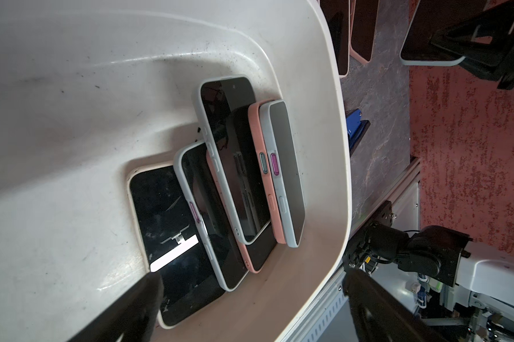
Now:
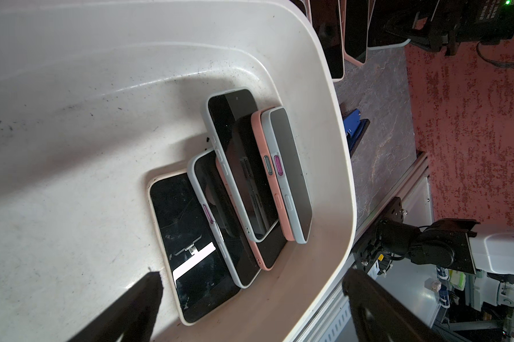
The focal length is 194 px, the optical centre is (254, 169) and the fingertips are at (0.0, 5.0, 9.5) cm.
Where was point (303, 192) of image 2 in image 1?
[298, 193]
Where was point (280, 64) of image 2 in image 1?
[283, 53]
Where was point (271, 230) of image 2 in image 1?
[261, 232]
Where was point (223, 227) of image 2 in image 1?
[210, 226]
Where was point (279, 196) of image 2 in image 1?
[273, 197]
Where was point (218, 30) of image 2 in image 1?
[217, 7]
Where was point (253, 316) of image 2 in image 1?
[237, 321]
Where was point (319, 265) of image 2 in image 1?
[310, 270]
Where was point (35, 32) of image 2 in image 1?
out of view
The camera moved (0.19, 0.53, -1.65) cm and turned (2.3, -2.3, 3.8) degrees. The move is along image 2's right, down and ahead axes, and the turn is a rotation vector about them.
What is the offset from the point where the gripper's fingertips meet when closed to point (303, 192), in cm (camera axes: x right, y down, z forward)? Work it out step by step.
Same point in image 1: (298, 193)
Lens distortion: small
Without the rotation = (298, 193) rotated by (-2.3, 2.3, -3.8) degrees = (308, 198)
Parallax in y = 198 - 192 = 6 px, too small to triangulate
Depth by eye: about 26.6 cm
Right of the camera: about 6.7 cm
Down from the camera: about 2.9 cm
Offset = (right, down, depth) - fingertips = (6.7, 2.9, 26.6) - (0.0, 5.0, 9.5) = (6.7, -2.1, 17.1) cm
Would closing now pinch that exact spot? no
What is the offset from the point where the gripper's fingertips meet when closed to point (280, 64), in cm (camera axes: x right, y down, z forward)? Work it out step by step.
Same point in image 1: (283, 53)
Lens distortion: small
Without the rotation = (283, 53) rotated by (-2.3, 2.3, -3.8) degrees = (283, 61)
Parallax in x = 283 - 280 = 3 px, too small to triangulate
Depth by eye: about 22.3 cm
Right of the camera: about 3.0 cm
Down from the camera: about -11.4 cm
Offset = (right, down, depth) - fingertips = (3.0, -11.4, 22.3) - (0.0, 5.0, 9.5) = (3.0, -16.4, 12.8) cm
Would closing now pinch that exact spot? no
